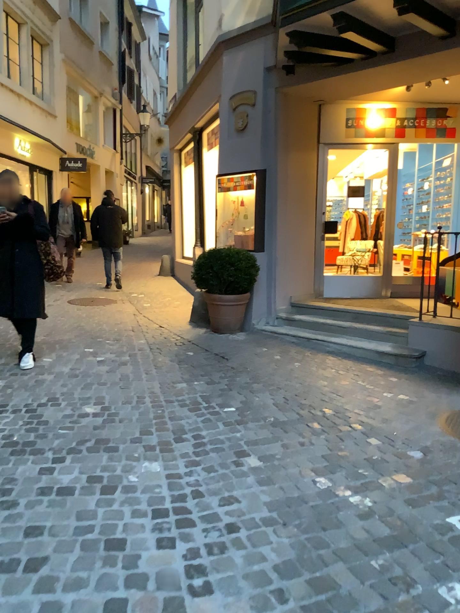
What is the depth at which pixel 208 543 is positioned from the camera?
6.74 ft

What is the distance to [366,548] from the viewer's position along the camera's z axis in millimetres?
2068

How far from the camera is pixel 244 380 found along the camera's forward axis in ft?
13.9

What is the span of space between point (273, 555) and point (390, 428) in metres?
1.60

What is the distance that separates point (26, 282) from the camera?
4461mm

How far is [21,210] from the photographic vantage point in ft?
14.6

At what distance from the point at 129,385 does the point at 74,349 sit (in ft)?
4.02

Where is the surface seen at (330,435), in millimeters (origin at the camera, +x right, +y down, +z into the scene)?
(635, 851, 3172)

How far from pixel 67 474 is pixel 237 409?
1.33 metres

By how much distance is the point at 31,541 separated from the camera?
6.66 ft

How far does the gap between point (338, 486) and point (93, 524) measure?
1.20 m

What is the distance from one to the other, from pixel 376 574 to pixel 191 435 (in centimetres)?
144

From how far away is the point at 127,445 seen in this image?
293 cm

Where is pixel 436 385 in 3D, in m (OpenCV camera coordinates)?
(1.76, 0.73, 4.31)

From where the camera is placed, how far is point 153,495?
240 centimetres

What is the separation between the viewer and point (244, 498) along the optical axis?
2408 mm

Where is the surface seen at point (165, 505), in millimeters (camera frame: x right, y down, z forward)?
(-292, 941, 2324)

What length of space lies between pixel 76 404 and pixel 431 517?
92.3 inches
